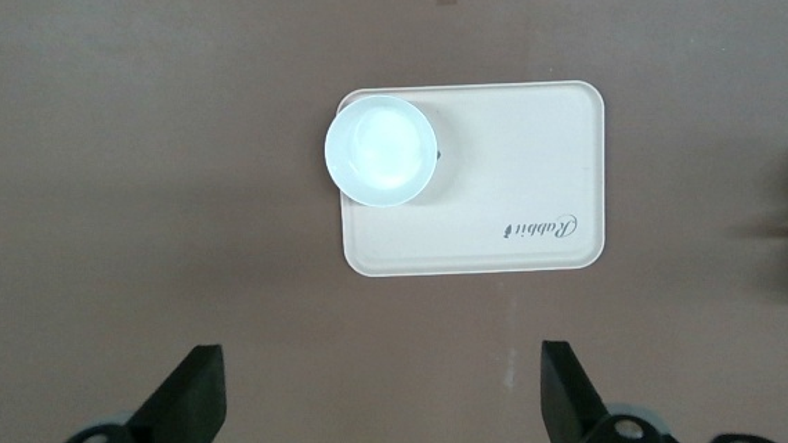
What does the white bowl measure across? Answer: 12.0 cm
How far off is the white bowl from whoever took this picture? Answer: 60.3 cm
